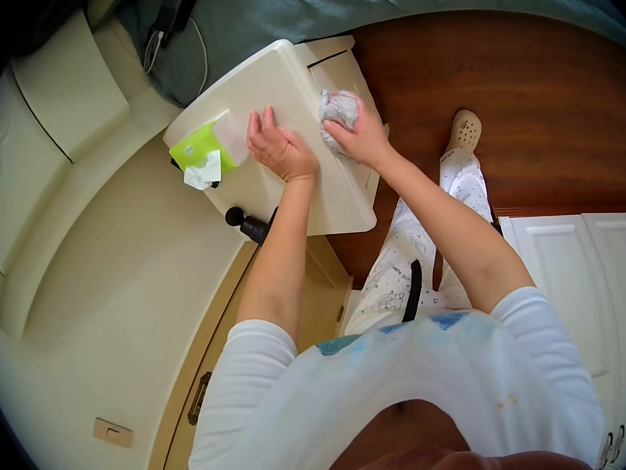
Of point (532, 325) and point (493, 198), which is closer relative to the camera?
point (532, 325)

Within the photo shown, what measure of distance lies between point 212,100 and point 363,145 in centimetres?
27.3

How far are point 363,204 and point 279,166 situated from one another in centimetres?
16.8

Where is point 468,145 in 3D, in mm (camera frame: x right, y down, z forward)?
(496, -299, 623)

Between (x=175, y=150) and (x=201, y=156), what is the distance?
0.282ft

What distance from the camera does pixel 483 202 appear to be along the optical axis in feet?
1.654

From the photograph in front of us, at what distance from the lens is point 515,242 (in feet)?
2.111

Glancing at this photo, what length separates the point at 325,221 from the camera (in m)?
0.502

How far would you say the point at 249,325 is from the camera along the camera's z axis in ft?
0.842

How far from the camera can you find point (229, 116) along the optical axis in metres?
0.353

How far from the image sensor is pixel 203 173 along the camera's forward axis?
14.43 inches

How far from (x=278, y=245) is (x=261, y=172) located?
0.638ft

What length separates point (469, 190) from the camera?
0.560 metres

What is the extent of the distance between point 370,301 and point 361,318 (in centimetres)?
4.4

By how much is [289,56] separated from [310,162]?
0.170 meters

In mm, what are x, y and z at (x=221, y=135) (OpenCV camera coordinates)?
(-155, -166, 358)

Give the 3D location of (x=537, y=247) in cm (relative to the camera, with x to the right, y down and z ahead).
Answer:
(80.5, 3.5, 58.1)

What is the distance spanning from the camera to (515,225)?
673 mm

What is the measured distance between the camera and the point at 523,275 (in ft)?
0.618
